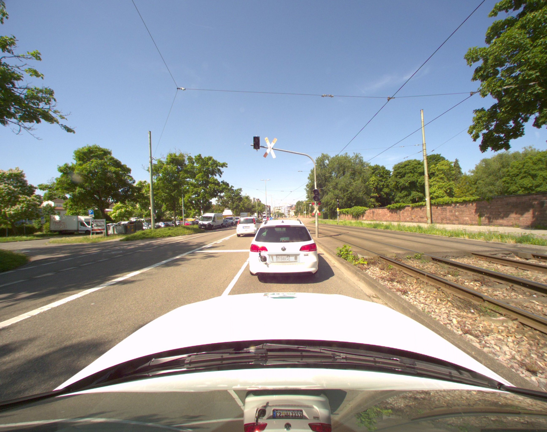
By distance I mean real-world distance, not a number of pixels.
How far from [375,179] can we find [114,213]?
7888 centimetres

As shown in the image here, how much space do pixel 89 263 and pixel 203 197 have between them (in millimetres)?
25801

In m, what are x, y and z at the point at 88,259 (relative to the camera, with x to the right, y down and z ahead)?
(-8.19, 1.92, 8.87)

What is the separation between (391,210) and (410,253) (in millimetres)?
22295

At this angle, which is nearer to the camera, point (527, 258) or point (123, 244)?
point (527, 258)

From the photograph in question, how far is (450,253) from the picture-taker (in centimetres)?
701

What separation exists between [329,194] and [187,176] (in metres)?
36.7

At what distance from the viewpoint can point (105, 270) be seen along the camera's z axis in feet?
20.4

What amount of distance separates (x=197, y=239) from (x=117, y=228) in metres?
18.8

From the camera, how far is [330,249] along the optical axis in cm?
824

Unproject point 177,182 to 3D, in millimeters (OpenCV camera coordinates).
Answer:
(-11094, -3490, 22729)

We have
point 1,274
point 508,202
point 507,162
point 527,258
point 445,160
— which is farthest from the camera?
point 445,160

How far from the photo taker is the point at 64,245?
17.2 metres

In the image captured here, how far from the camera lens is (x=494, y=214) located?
13950 mm

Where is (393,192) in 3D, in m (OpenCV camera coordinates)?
(44.34, -8.35, 78.10)

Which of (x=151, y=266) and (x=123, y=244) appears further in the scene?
(x=123, y=244)

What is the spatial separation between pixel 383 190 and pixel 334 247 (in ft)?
251

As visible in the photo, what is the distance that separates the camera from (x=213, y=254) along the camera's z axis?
847 cm

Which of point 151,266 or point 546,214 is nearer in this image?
point 151,266

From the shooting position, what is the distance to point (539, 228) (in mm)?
11155

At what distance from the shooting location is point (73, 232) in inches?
1302

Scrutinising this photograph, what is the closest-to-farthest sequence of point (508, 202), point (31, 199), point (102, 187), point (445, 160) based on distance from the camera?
point (508, 202), point (102, 187), point (31, 199), point (445, 160)

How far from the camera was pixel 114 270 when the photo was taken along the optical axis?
6199 mm
